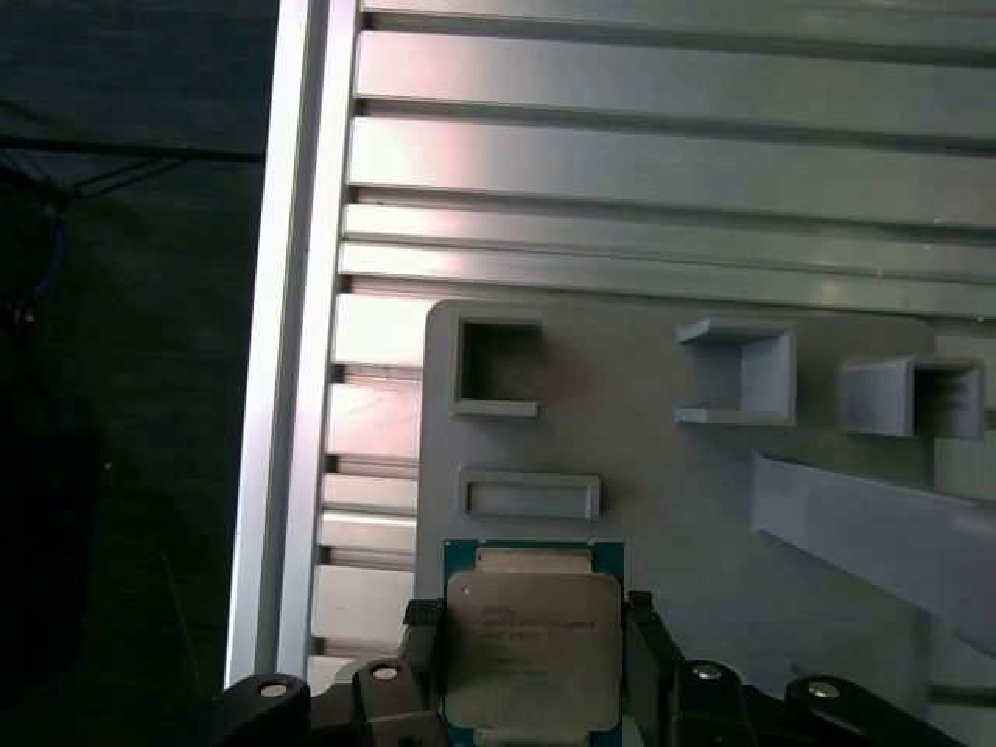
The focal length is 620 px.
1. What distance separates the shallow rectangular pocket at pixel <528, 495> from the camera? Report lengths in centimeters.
25.2 cm.
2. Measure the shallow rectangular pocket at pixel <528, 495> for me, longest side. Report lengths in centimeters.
5.7 cm.
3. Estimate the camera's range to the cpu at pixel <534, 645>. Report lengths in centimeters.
14.9 cm.
